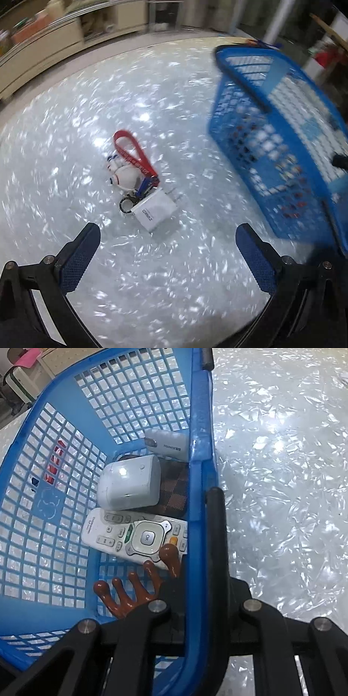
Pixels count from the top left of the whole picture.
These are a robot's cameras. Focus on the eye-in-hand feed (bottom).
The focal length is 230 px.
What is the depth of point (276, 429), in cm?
26.2
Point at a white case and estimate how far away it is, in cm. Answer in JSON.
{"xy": [129, 487], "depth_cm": 19.1}
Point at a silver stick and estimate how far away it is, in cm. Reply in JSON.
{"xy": [167, 442], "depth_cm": 22.5}
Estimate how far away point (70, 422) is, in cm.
21.9
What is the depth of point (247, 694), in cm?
14.9
